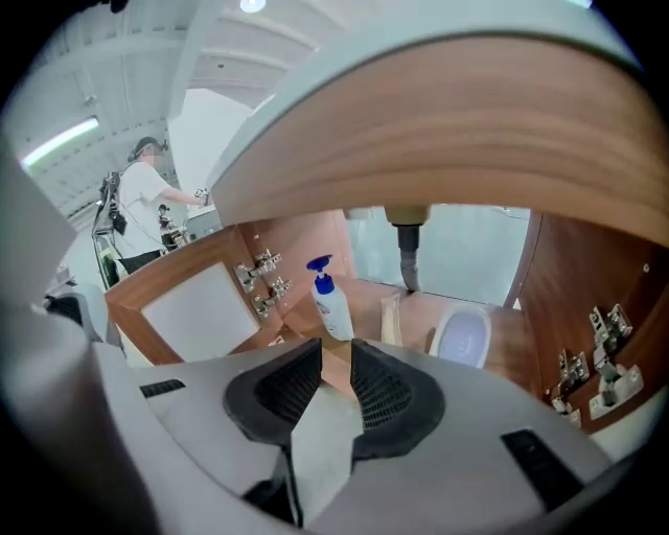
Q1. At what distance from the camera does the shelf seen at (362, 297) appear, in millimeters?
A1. About 397 mm

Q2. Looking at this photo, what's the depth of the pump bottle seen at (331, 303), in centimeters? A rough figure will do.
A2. About 25 cm

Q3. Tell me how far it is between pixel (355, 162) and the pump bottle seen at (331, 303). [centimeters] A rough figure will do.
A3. About 22 cm

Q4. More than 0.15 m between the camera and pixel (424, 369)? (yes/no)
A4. No

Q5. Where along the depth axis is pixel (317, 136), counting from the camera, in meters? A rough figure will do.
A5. About 0.07 m

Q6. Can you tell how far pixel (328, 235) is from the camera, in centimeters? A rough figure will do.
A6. About 50 cm

